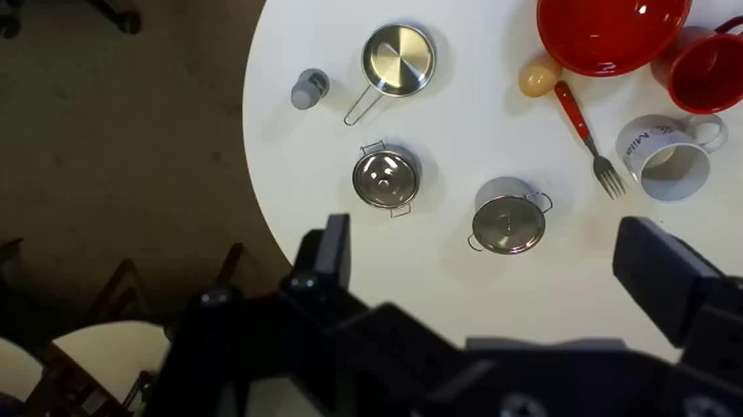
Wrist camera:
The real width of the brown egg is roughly 5.4 centimeters.
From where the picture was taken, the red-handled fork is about 62.4 centimeters away.
